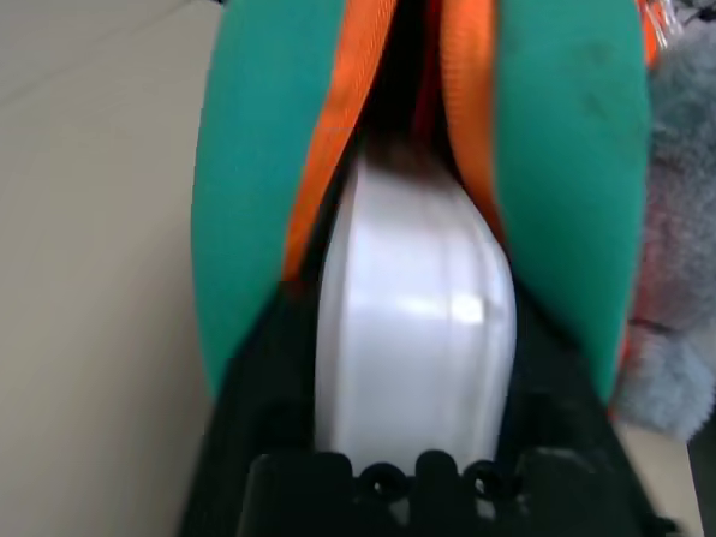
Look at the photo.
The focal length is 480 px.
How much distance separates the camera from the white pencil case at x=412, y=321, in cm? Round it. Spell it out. eight centimetres
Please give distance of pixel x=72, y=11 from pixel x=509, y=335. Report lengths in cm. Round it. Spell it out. sixty centimetres
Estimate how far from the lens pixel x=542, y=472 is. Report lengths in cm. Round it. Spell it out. six centimetres
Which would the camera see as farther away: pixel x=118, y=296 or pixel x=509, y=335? pixel x=118, y=296
